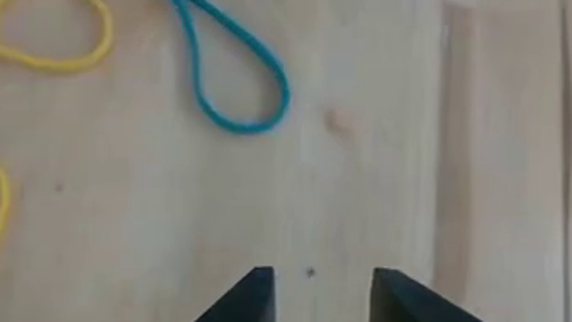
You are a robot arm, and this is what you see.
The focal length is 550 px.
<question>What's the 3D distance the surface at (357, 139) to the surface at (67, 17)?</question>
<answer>9.4 cm</answer>
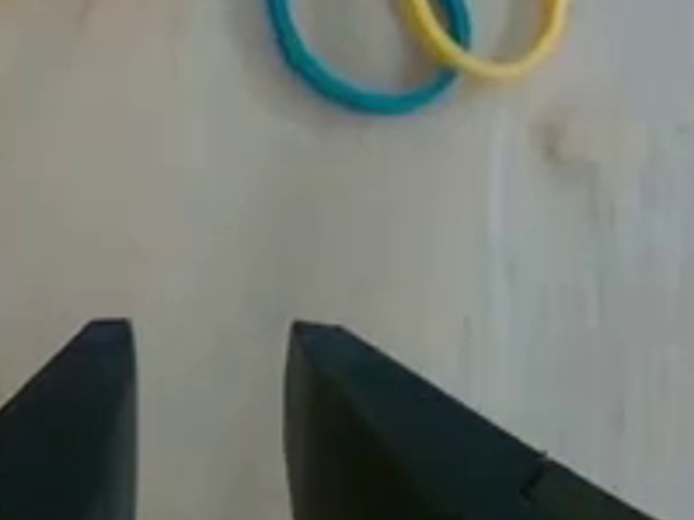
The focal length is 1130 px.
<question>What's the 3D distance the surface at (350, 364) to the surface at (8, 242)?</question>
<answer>5.9 cm</answer>
